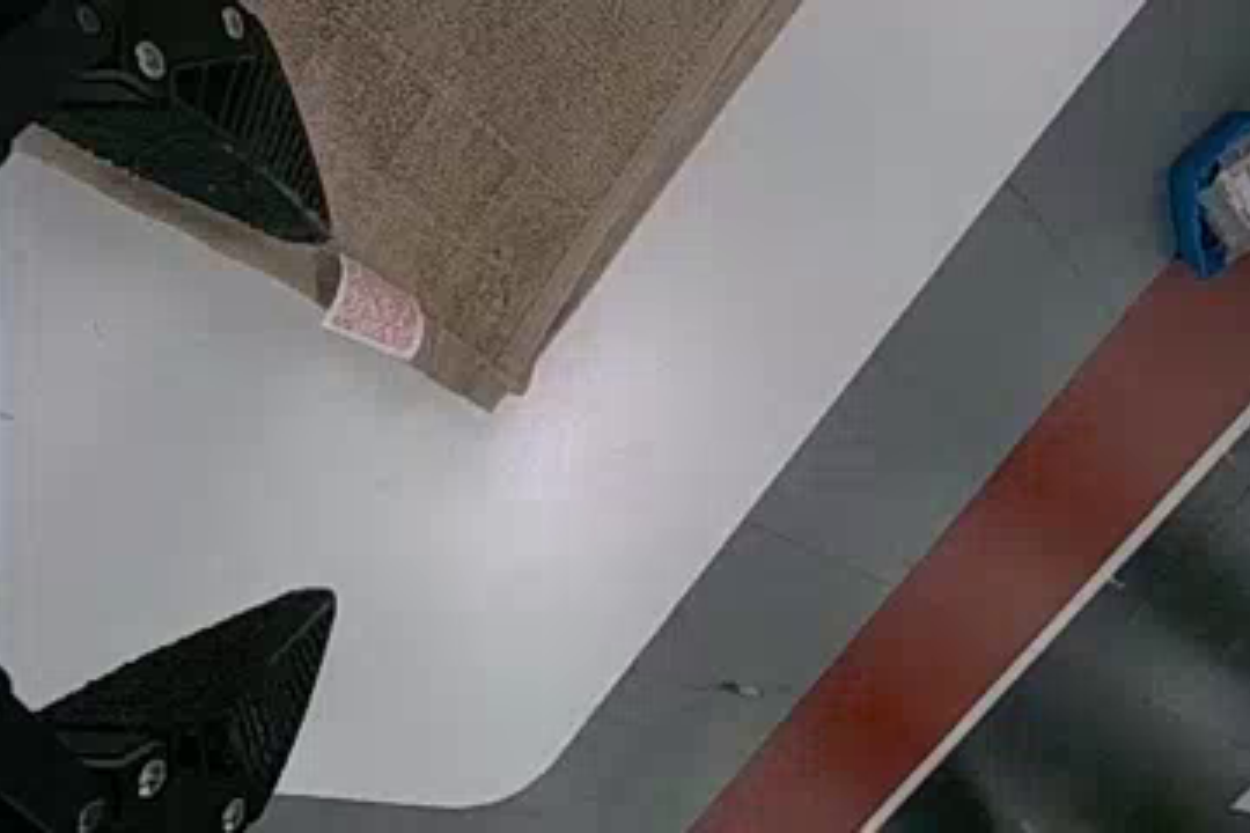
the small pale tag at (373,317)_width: 1.8 cm.
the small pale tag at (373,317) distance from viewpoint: 20.5 cm.
